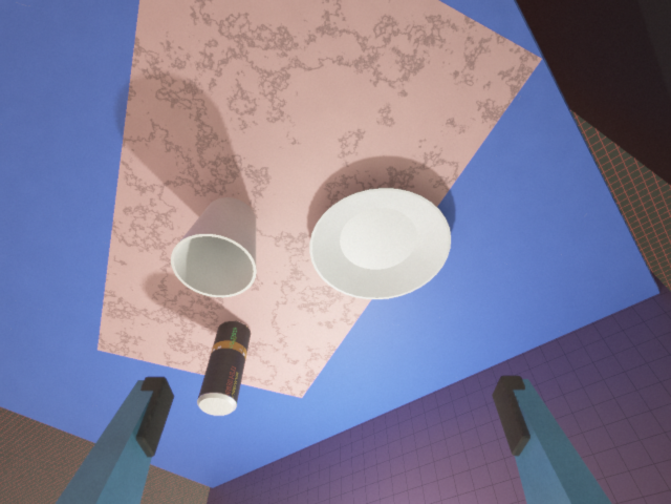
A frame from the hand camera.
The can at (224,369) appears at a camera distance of 22.1 in.
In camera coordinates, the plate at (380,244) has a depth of 21.1 in.
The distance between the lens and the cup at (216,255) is 19.9 in.
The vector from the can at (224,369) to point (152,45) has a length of 15.9 in.
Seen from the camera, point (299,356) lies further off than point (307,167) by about 8.8 in.
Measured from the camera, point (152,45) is 15.3 in away.
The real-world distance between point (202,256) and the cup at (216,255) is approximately 0.8 in.
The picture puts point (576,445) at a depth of 22.0 in.
